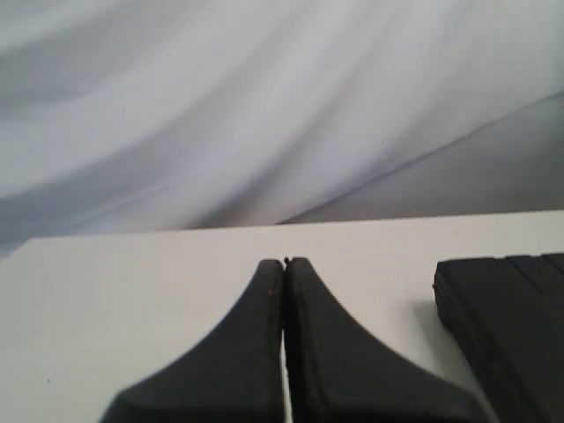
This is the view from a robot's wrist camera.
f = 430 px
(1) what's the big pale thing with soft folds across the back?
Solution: It's a hanging sheet of fabric, like a curtain or backdrop.
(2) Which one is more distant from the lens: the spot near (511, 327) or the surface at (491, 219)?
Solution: the surface at (491, 219)
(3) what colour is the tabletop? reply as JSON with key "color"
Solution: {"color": "white"}
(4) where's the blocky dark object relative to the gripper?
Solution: to the right of the gripper
